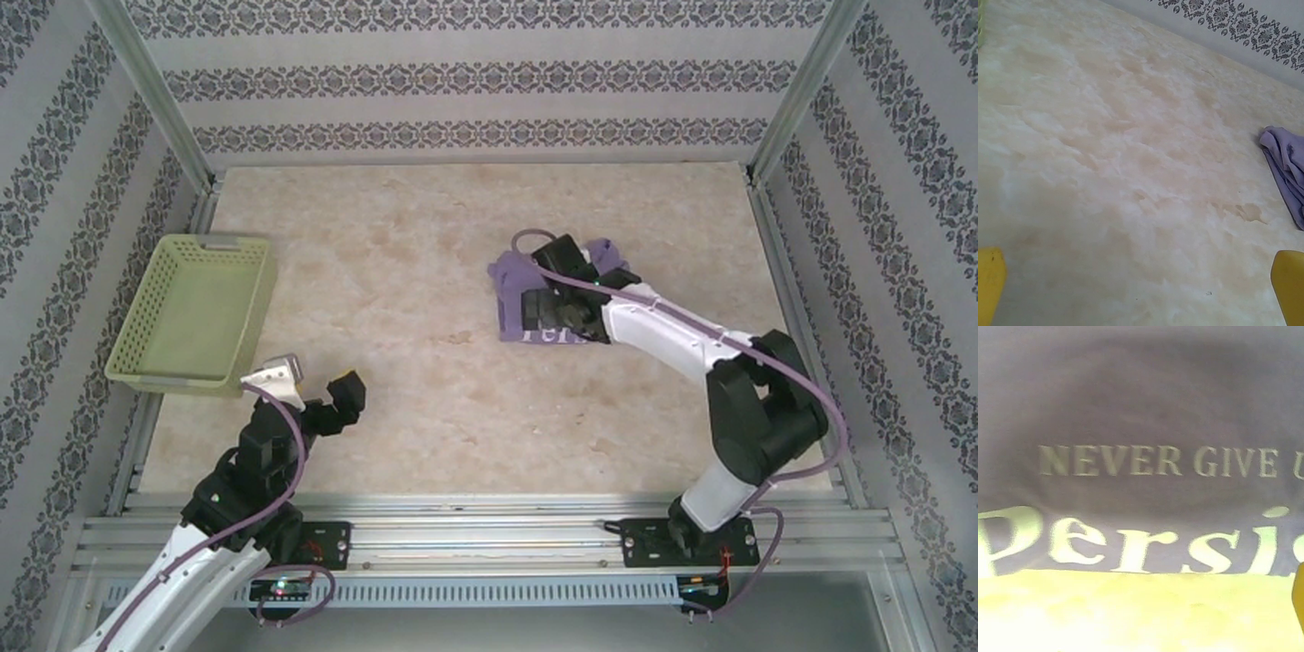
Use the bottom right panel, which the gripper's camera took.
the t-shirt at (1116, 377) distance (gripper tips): 4.3in
